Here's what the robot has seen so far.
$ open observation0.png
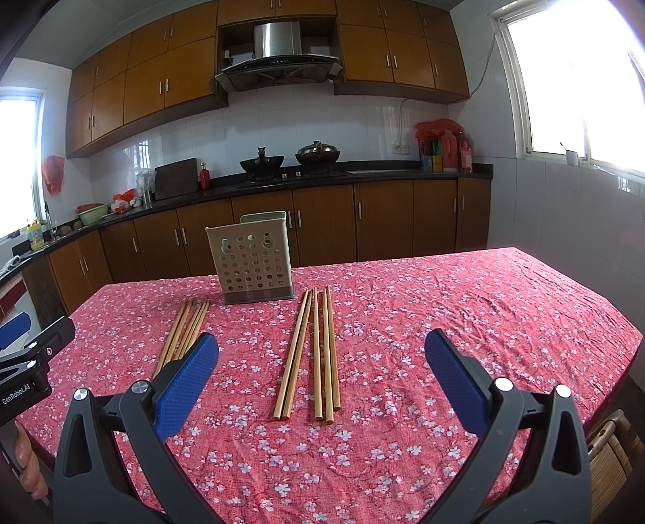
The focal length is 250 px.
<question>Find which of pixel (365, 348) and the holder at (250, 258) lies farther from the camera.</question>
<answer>holder at (250, 258)</answer>
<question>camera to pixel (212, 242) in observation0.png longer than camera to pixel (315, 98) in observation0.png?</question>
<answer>no</answer>
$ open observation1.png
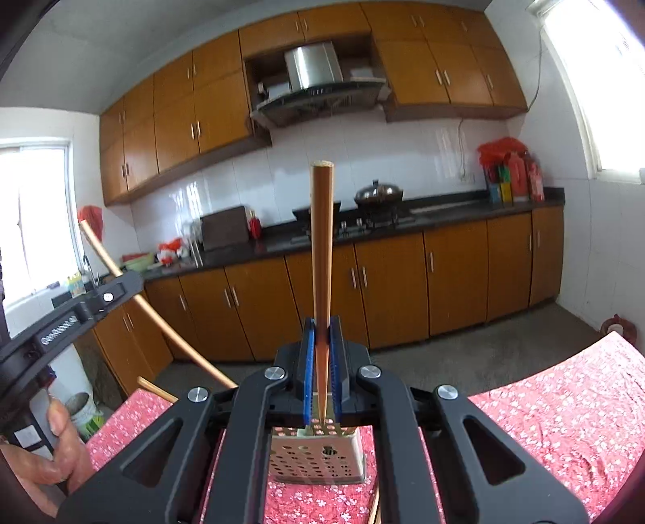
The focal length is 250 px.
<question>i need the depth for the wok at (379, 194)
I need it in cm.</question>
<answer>141</answer>
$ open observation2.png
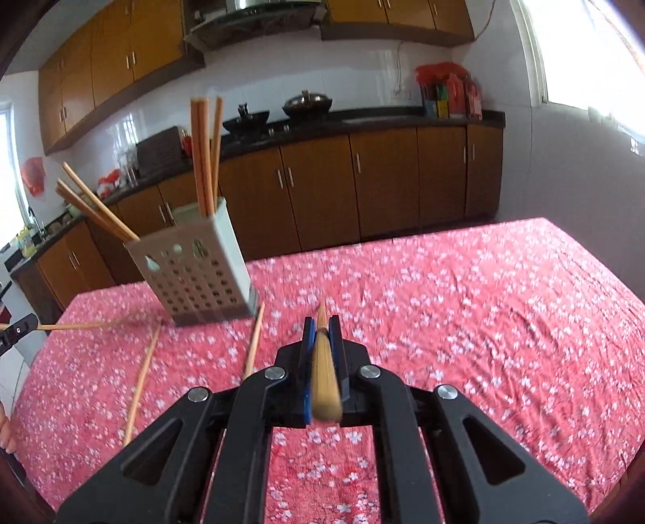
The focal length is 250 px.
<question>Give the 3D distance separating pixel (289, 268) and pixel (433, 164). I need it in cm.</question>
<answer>137</answer>
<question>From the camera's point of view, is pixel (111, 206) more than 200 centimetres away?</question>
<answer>no</answer>
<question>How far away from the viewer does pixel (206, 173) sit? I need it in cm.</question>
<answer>19</answer>
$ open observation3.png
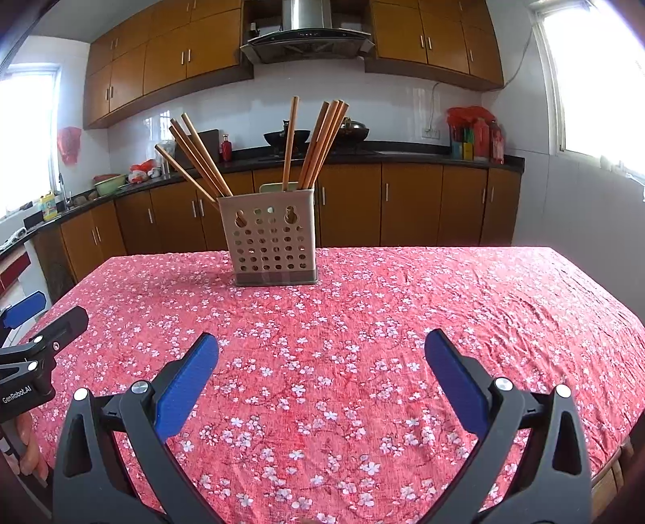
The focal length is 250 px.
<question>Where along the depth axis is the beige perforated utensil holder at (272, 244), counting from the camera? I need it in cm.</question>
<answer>35</answer>
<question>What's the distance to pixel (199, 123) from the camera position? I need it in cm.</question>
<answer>167</answer>
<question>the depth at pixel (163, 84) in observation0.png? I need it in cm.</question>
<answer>120</answer>
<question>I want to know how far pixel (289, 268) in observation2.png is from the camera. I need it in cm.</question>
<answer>39</answer>
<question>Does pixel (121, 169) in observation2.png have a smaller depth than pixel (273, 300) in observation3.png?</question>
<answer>no</answer>
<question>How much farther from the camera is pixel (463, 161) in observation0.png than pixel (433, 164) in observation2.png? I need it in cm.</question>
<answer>26</answer>
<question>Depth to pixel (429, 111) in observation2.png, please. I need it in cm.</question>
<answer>151</answer>
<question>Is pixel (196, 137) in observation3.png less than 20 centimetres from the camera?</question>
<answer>no</answer>
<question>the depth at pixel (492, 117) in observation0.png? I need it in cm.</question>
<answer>136</answer>
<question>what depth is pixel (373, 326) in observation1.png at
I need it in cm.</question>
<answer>142</answer>
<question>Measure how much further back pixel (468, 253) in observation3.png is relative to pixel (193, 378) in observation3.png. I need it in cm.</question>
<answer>37</answer>
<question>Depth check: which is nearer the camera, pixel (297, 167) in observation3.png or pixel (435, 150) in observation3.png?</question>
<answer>pixel (297, 167) in observation3.png</answer>
